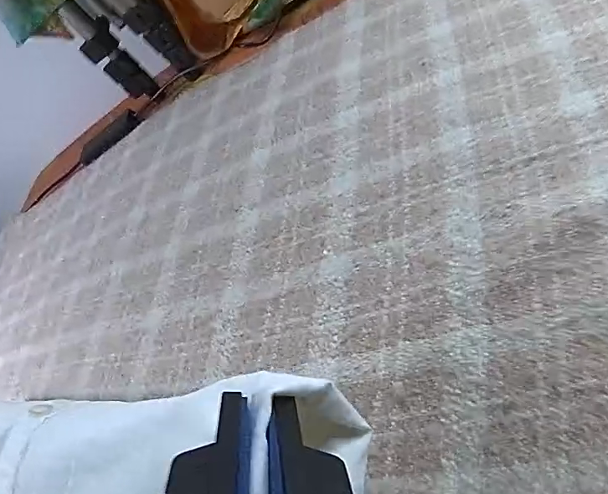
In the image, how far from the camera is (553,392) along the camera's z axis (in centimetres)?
11.6

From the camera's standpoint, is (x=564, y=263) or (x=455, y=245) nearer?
(x=564, y=263)

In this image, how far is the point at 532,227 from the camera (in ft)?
0.476

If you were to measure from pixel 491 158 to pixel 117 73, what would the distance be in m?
0.317

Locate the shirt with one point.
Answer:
[76, 486]

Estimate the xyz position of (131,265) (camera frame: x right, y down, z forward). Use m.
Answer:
(-0.093, 0.009, 0.271)

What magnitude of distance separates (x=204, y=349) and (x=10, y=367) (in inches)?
8.07

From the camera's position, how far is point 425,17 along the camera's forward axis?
235 mm

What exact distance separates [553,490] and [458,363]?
0.147 ft

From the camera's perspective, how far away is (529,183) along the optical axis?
0.504 feet

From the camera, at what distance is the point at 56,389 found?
0.830 ft

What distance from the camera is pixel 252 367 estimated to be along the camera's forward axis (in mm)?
179

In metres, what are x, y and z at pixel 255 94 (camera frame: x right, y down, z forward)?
(-0.026, -0.089, 0.290)

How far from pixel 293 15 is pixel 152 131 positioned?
13.1 cm

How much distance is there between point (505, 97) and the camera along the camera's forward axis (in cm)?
17.8

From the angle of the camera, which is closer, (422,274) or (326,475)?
(326,475)

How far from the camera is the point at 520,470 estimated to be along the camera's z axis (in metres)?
0.110

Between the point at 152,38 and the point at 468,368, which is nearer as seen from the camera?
the point at 468,368
